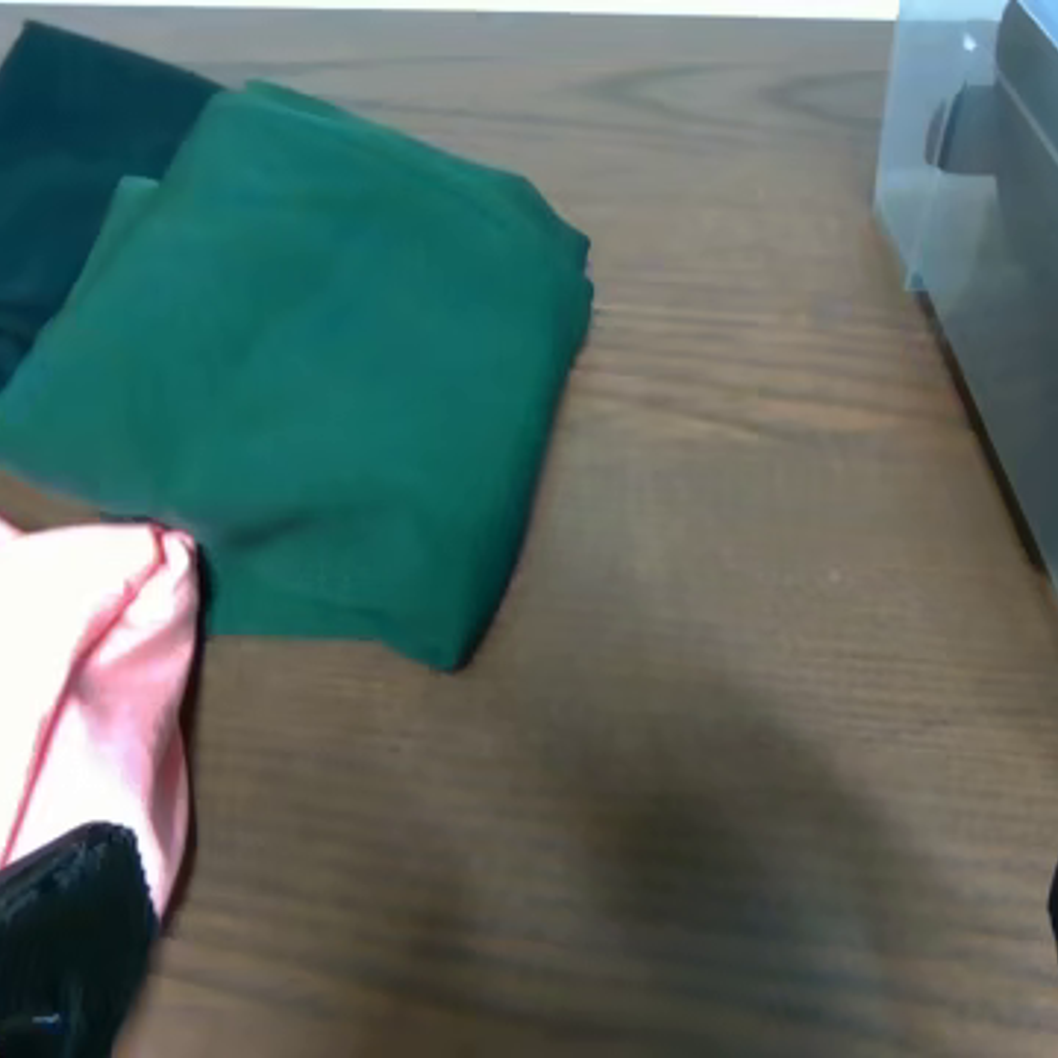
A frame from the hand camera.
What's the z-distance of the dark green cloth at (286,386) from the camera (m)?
Along the camera's viewing axis, the dark green cloth at (286,386) is 0.238 m out.
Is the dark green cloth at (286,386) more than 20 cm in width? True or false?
false
